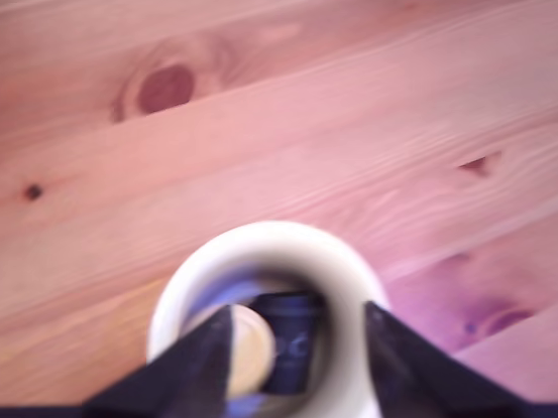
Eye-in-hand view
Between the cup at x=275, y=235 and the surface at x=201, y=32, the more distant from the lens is the surface at x=201, y=32.
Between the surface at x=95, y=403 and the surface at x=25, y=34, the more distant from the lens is the surface at x=25, y=34.
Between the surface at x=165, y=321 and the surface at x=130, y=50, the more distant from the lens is the surface at x=130, y=50.
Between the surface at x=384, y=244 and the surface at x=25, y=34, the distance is 242 millimetres.
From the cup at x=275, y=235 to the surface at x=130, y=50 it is 173 millimetres.
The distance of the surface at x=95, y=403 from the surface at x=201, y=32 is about 252 millimetres.
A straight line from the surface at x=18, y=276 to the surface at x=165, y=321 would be 118 millimetres long.
